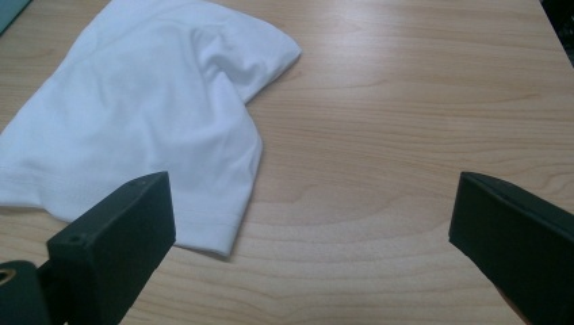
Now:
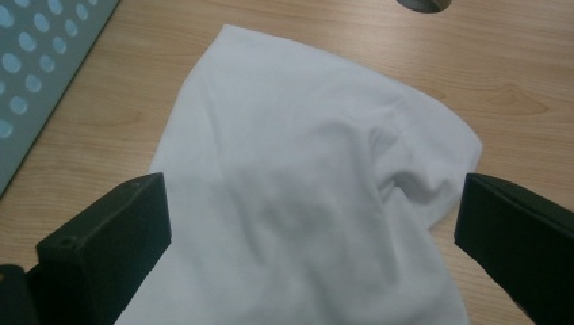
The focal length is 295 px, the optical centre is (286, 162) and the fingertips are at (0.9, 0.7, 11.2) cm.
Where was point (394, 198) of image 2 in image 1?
[217, 78]
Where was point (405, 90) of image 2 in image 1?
[235, 13]
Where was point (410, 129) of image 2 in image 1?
[237, 36]
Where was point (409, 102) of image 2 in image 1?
[237, 20]
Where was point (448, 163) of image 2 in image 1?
[264, 56]
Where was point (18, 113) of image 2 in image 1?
out of view
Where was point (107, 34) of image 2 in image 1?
[35, 3]
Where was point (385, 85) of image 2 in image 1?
[219, 10]
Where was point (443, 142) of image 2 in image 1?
[263, 44]
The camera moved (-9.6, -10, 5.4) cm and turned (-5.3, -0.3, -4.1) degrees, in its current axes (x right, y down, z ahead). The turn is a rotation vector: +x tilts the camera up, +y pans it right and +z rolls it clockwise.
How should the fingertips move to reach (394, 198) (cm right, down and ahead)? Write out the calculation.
Match in image 1: (217, 78)
Lens distortion: small
Corrected for the turn = (217, 78) rotated by (5.3, 0.3, 4.1) degrees = (224, 43)
Parallax in x = 224 − 394 = -170 px
Pixels from centre = 224 − 286 = -62 px
Depth = (focal length × move right − pixels from centre × move ahead) / parallax = (295 × (-9.6) − (-62) × 5.4) / (-170) = (-2832 − (-334.8)) / (-170) = -2497.2 / (-170) = 14.7 cm
Right of the camera = (x − centre x) × depth / focal length = (394 − 286) × 14.7 / 295 = 5.4 cm
Down from the camera = (y − centre y) × depth / focal length = (198 − 162) × 14.7 / 295 = 1.8 cm
Offset = (right, down, depth) − fingertips = (5.4, 1.8, 14.7) − (0.9, 0.7, 11.2) = (4.5, 1.1, 3.5) cm
If I closed now, would that point be between the fingertips? no
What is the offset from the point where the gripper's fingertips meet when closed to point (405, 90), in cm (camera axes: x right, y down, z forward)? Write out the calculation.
Match in image 1: (235, 13)
Lens distortion: small
Corrected for the turn = (235, 13) rotated by (5.3, 0.3, 4.1) degrees = (246, -26)
Parallax in x = 246 − 405 = -159 px
Pixels from centre = 246 − 286 = -40 px
Depth = (focal length × move right − pixels from centre × move ahead) / parallax = (295 × (-9.6) − (-40) × 5.4) / (-159) = (-2832 − (-216)) / (-159) = -2616 / (-159) = 16.5 cm
Right of the camera = (x − centre x) × depth / focal length = (405 − 286) × 16.5 / 295 = 6.7 cm
Down from the camera = (y − centre y) × depth / focal length = (90 − 162) × 16.5 / 295 = -4.0 cm
Offset = (right, down, depth) − fingertips = (6.7, -4.0, 16.5) − (0.9, 0.7, 11.2) = (5.8, -4.7, 5.3) cm
If I closed now, would that point be between the fingertips? no
